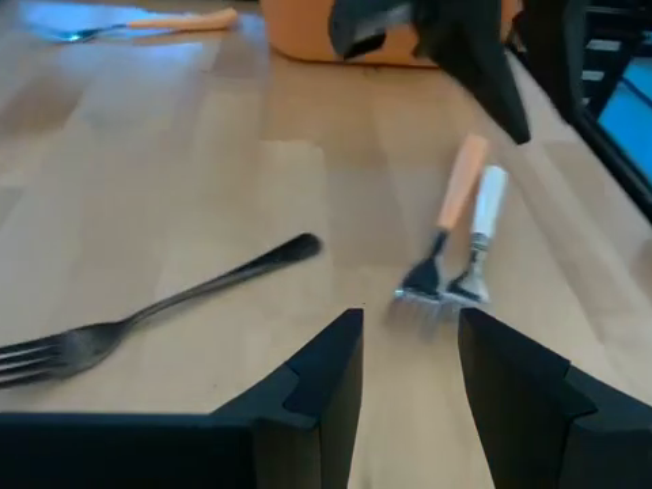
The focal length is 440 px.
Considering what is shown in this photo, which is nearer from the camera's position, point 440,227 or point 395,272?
point 395,272

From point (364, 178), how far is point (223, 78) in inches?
7.11

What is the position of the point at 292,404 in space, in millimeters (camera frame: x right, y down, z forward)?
(-4, 22, 61)

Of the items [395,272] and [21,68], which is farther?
[21,68]

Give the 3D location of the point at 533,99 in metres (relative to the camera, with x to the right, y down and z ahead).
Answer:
(0.206, -0.144, 0.419)

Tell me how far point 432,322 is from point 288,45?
0.317 metres

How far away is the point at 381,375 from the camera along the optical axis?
208 millimetres

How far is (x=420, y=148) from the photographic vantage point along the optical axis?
1.132 ft

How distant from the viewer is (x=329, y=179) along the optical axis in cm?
31.1

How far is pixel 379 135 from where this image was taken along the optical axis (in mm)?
356

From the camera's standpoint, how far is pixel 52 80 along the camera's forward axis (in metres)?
0.384

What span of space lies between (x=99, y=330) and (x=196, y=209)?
94mm

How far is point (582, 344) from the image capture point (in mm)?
223

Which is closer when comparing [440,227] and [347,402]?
[347,402]

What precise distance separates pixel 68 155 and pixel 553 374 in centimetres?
33.6

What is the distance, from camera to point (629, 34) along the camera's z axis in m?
0.580

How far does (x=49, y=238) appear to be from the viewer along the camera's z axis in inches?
10.34

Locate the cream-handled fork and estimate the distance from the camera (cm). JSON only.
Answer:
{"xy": [480, 232], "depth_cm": 27.4}
